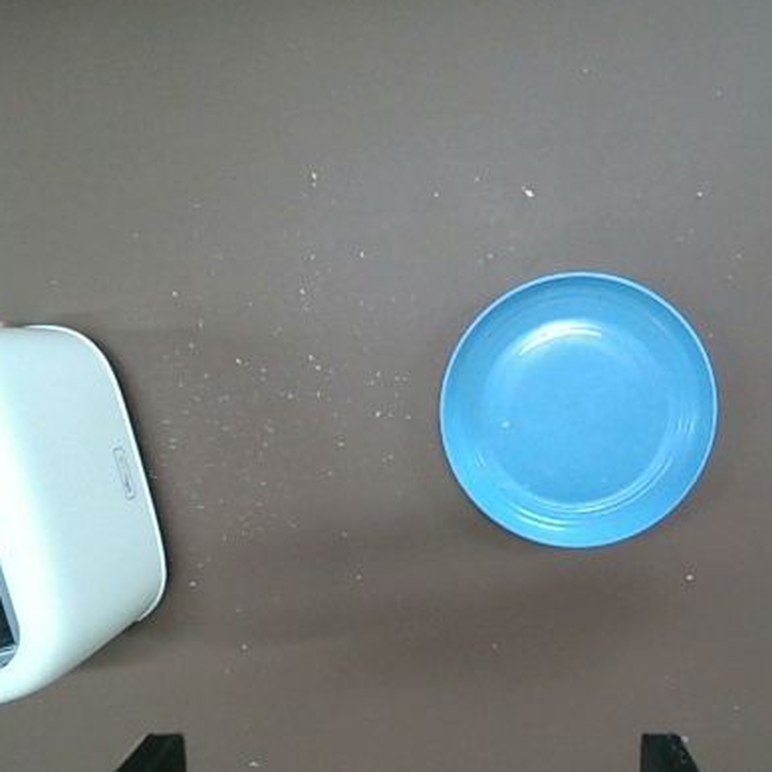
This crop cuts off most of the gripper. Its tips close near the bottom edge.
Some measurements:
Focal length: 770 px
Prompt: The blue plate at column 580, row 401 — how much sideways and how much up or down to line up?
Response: 9.4 centimetres to the right; 6.9 centimetres up.

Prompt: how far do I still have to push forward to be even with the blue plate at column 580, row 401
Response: Approximately 40.8 centimetres.

